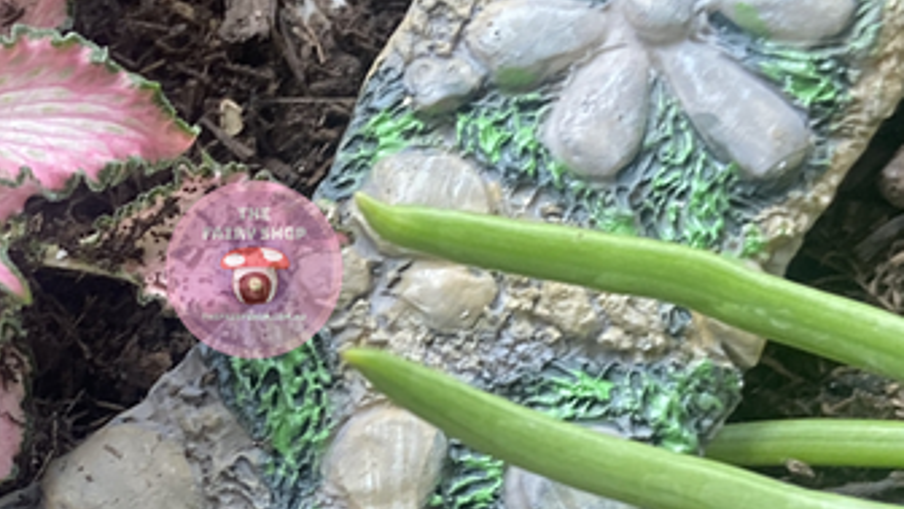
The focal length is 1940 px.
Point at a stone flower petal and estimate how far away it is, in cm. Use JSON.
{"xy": [735, 111], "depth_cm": 21.9}
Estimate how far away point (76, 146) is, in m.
0.211
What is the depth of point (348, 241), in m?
0.225
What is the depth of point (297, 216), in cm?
22.1
